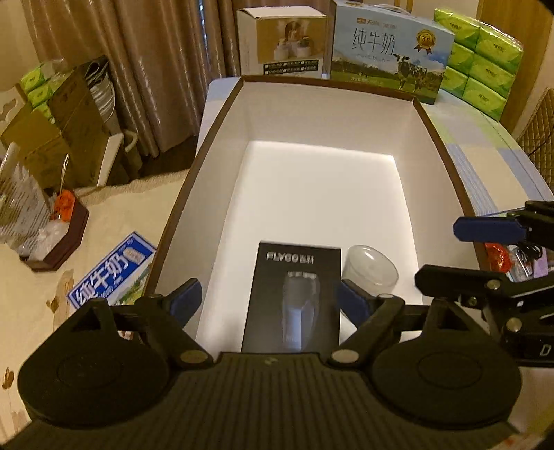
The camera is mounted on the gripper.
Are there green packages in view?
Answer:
Yes, there are.
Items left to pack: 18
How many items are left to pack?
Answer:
18 items.
Find the distance between the white carton at pixel (282,42) and the camera. Round it. Reply in plain English.
Answer:
34 cm, roughly.
Can you tell how far the point at (215,29) is from the camera? Round it. Reply in plain English.
Answer:
Close to 91 cm.
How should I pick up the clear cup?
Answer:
Grip it gently around its sides so it doesn't get crushed or slip.
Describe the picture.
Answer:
A black gripper reaches over an open white bin with dark edges that holds a black box-like object and a clear cup, with boxes and green packages around it.
